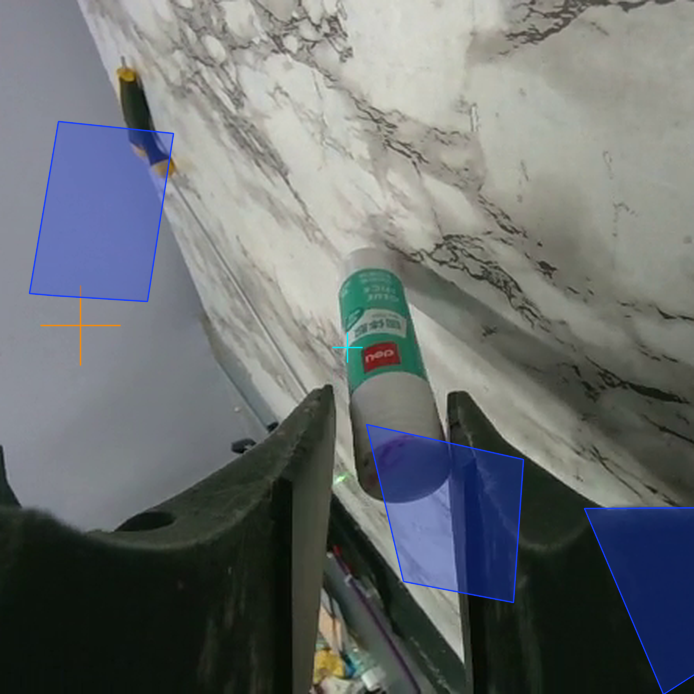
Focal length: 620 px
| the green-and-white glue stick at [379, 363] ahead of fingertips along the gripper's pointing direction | 6 millimeters |
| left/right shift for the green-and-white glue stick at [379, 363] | left: 4 millimeters |
